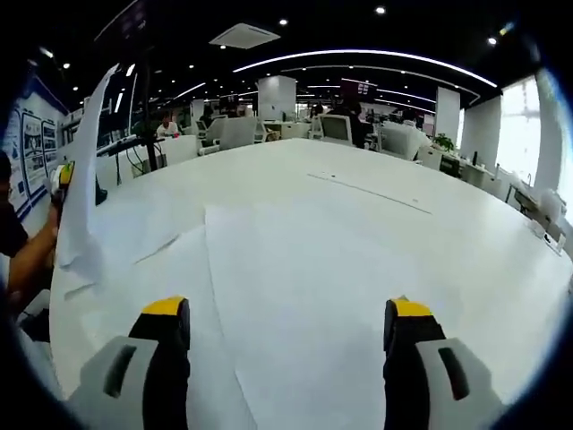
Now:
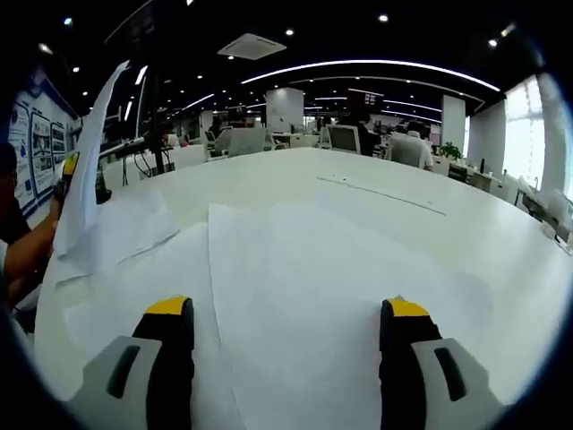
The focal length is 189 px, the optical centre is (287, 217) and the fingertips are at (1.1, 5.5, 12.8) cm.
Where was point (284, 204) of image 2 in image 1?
[276, 206]
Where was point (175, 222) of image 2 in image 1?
[174, 225]
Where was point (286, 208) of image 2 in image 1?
[279, 210]
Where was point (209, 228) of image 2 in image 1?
[206, 231]
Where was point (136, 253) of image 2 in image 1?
[138, 260]
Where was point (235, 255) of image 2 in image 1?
[232, 259]
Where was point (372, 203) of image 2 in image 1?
[360, 204]
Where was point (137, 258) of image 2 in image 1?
[140, 265]
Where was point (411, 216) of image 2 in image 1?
[398, 217]
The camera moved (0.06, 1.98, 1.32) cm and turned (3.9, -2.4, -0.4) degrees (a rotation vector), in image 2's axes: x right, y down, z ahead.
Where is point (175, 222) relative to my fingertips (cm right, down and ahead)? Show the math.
Match in image 1: (174, 225)
Lens distortion: large, but it mostly cancels out here
Corrected for the turn = (174, 225) rotated by (-3.9, 2.4, 0.4) degrees = (184, 237)
Disparity in y = 237 - 222 = 15 px
Pixels from centre = 237 - 217 = 20 px
Depth = (focal length * move down - pixels from centre * move ahead) / disparity = (189 * 1.98 - 20 * 1.32) / 15 = (374.22 - 26.4) / 15 = 347.82 / 15 = 23.2 cm
Right of the camera ~ -15.6 cm
Down from the camera ~ 0.7 cm
From the fingertips = (right, down, depth) - fingertips = (-15.6, 0.7, 23.2) - (1.1, 5.5, 12.8) = (-16.7, -4.8, 10.4) cm
Is that point where the fingertips would close? no
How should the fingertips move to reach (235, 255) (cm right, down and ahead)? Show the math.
Match in image 1: (232, 259)
Lens distortion: small
Corrected for the turn = (232, 259) rotated by (-3.9, 2.4, 0.4) degrees = (239, 272)
Disparity in y = 272 - 255 = 17 px
Pixels from centre = 272 - 217 = 55 px
Depth = (focal length * move down - pixels from centre * move ahead) / disparity = (189 * 1.98 - 55 * 1.32) / 17 = (374.22 - 72.6) / 17 = 301.62 / 17 = 17.7 cm
Right of the camera ~ -5.1 cm
Down from the camera ~ 3.7 cm
From the fingertips = (right, down, depth) - fingertips = (-5.1, 3.7, 17.7) - (1.1, 5.5, 12.8) = (-6.2, -1.8, 4.9) cm
Is that point where the fingertips would close? no
